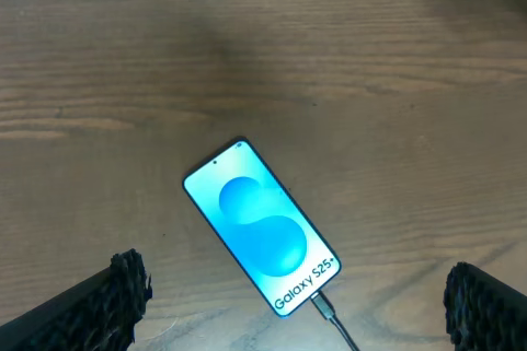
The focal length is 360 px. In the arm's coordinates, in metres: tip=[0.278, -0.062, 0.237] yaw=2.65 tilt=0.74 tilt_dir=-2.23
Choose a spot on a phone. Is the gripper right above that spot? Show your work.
Phone: pixel (285, 256)
Going straight down, the gripper lands at: (255, 263)
Error right in the picture ≈ 0.026 m
Error up in the picture ≈ 0.006 m
Picture right, in the arm's axes = (cos(yaw), sin(yaw)) = (cos(2.65), sin(2.65)) = (-0.882, 0.472)
Picture up, in the arm's axes = (-sin(yaw), cos(yaw)) = (-0.472, -0.882)
Move = error right × picture right + error up × picture up = 0.026 × (-0.882, 0.472) + 0.006 × (-0.472, -0.882) = (-0.026, 0.007) m
Goal = tip + move = (0.278, -0.062) + (-0.026, 0.007) = (0.252, -0.055) m
Length of the move = √((-0.026)² + 0.007²) = 0.027 m
Lined up (within 0.02 m)? 0.027 ≥ 0.02, so no
